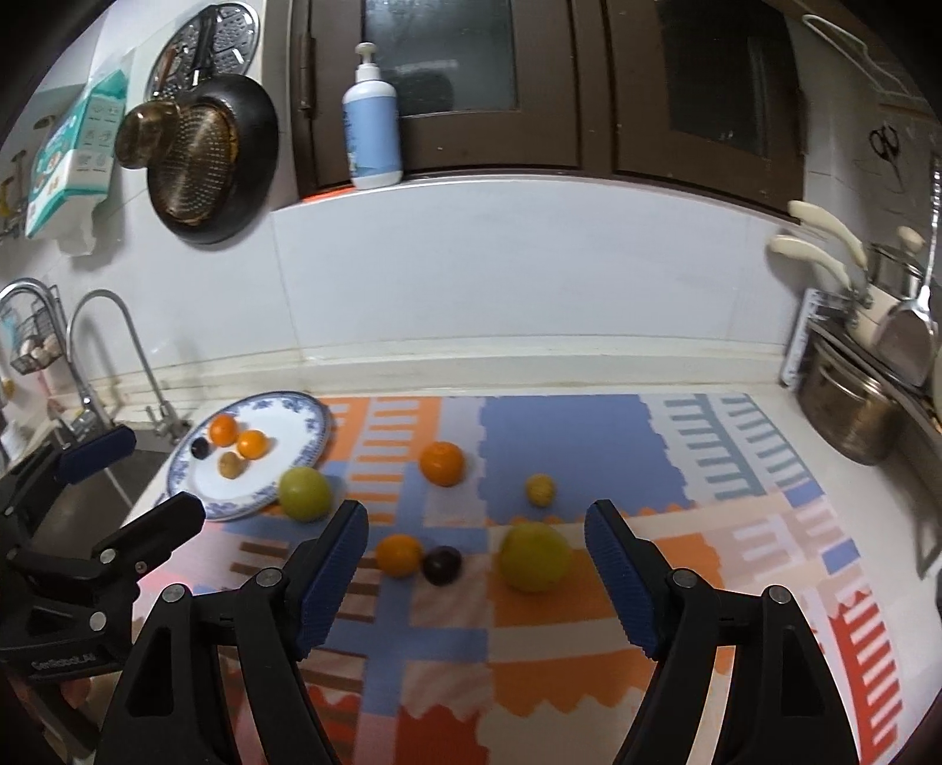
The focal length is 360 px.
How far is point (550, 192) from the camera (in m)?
0.328
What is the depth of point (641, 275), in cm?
37.7
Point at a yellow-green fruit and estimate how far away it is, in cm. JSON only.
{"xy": [534, 559], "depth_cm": 21.0}
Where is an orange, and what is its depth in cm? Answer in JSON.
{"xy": [440, 461], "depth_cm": 30.4}
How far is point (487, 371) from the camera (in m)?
0.439
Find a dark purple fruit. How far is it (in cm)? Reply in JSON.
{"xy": [443, 561], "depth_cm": 22.9}
